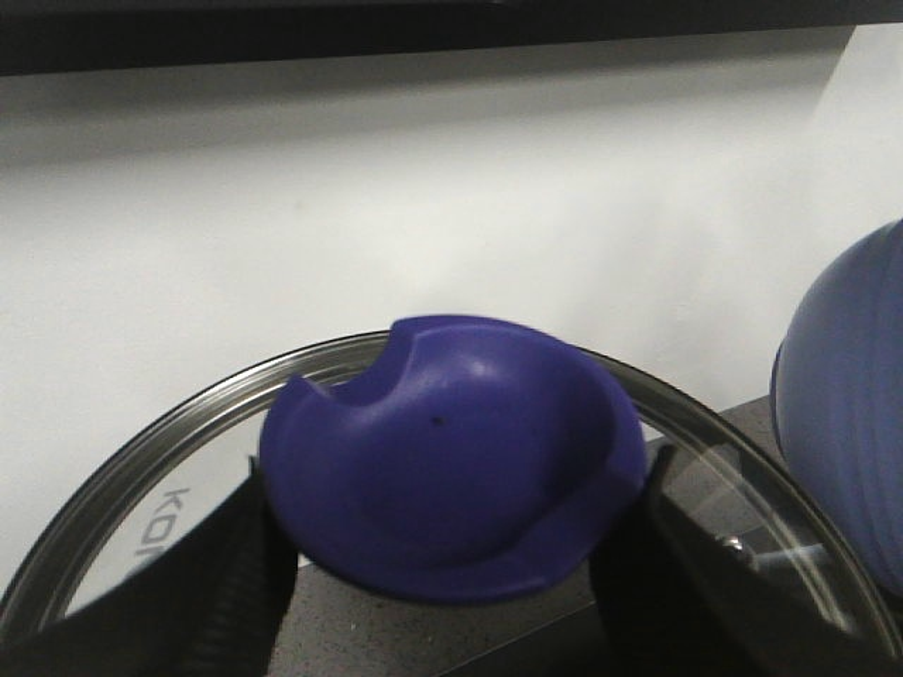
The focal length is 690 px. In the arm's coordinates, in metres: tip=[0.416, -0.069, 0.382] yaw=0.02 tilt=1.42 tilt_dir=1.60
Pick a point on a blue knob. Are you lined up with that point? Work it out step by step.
Blue knob: pixel (459, 473)
Where the gripper would land if lowered straight down: (449, 508)
Gap right in the image ≈ 0.001 m
Gap up in the image ≈ -0.006 m (measured parallel to the ground, though from here the point appears above the landing spot)
Image right, in the arm's axes = (cos(yaw), sin(yaw)) = (cos(0.02), sin(0.02)) = (1.000, 0.020)
Image up, in the arm's axes = (-sin(yaw), cos(yaw)) = (-0.020, 1.000)
Move = gap right × image right + gap up × image up = 0.001 × (1.000, 0.020) + (-0.006) × (-0.020, 1.000) = (0.001, -0.006) m
New position = tip + move = (0.416, -0.069) + (0.001, -0.006) = (0.417, -0.075) m
Distance to move = √(0.001² + (-0.006)²) = 0.006 m
Lined up (within 0.02 m)? 0.006 < 0.02, so yes
